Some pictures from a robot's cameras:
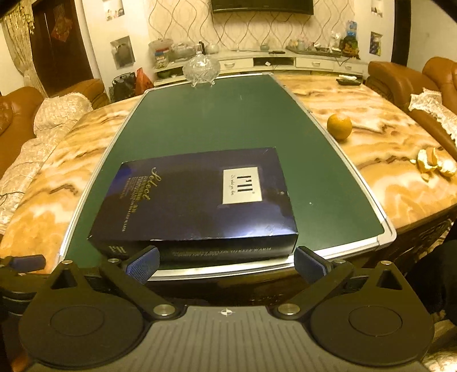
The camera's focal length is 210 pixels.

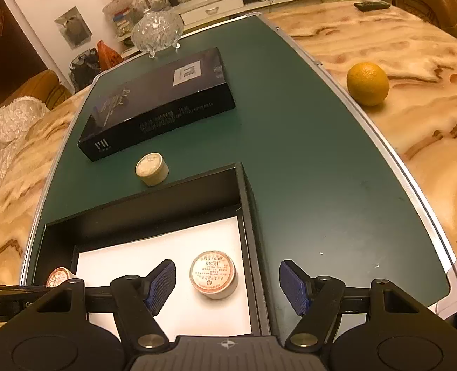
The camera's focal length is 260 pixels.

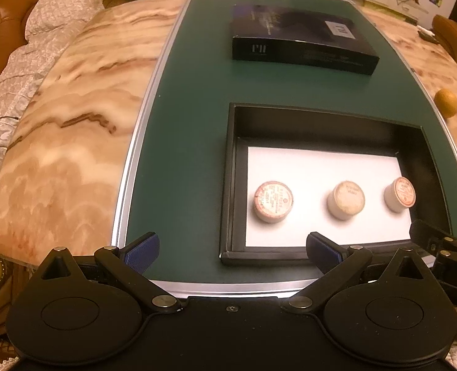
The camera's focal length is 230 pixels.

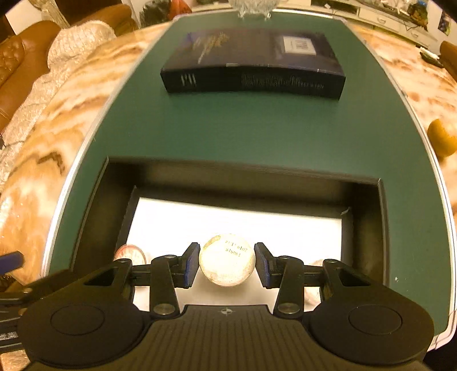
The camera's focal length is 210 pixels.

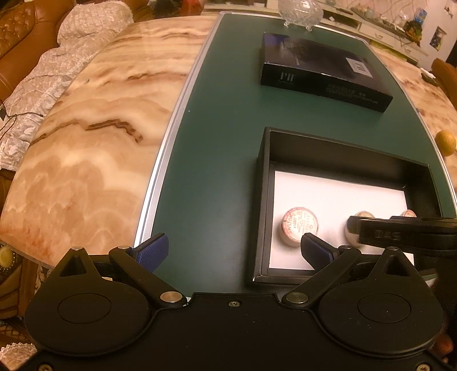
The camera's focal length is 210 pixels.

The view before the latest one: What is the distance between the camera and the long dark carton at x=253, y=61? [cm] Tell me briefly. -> The long dark carton at x=253, y=61 sits about 25.1 centimeters away.
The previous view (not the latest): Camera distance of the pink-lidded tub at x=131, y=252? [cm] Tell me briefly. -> Estimated at 18.1 centimeters.
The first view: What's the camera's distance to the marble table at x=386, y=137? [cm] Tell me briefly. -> Maybe 46.1 centimeters.
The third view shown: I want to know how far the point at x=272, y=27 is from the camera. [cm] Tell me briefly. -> Somewhere near 32.8 centimeters.
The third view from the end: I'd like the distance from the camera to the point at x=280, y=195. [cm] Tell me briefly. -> That's 22.6 centimeters.
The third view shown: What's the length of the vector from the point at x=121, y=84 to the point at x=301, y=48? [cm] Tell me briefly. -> About 32.5 centimeters, straight-line.
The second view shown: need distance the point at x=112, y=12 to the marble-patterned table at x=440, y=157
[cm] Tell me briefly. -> Roughly 222.1 centimeters in a straight line.
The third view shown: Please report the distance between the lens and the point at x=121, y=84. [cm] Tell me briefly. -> Around 36.2 centimeters.
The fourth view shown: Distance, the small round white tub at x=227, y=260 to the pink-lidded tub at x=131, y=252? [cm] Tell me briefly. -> Close to 10.3 centimeters.
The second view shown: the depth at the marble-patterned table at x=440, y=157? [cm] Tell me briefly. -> It's about 24.9 centimeters away.
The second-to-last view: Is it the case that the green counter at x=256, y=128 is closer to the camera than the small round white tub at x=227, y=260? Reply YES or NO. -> NO.
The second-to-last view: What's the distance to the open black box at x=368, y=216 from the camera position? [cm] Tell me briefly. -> That's 15.8 centimeters.
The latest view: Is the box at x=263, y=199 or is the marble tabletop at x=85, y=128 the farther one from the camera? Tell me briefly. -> That would be the marble tabletop.
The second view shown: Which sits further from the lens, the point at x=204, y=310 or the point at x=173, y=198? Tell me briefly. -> The point at x=173, y=198.
